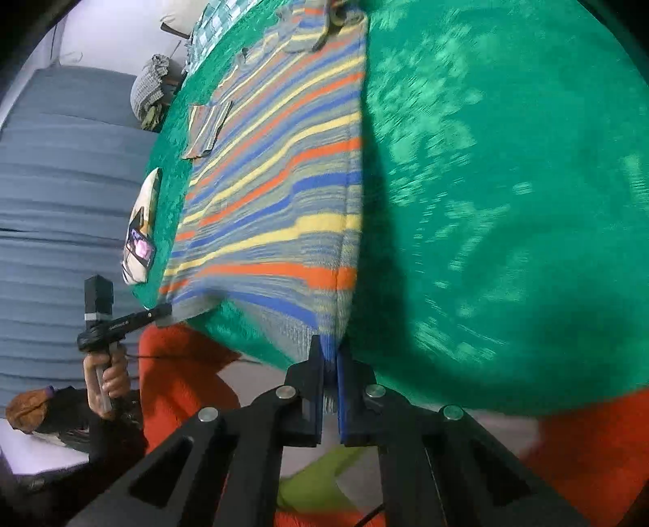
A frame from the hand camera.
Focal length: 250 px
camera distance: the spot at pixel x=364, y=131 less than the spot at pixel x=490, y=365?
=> nope
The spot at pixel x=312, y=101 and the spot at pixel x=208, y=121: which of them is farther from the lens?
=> the spot at pixel x=208, y=121
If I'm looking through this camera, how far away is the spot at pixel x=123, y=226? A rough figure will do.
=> roughly 152 cm
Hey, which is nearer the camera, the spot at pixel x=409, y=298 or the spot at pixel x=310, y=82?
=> the spot at pixel x=409, y=298
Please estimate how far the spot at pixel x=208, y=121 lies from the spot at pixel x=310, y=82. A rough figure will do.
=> roughly 30 cm
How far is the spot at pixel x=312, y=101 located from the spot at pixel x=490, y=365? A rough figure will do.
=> roughly 25 cm
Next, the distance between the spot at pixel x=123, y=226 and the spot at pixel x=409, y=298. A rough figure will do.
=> roughly 226 cm
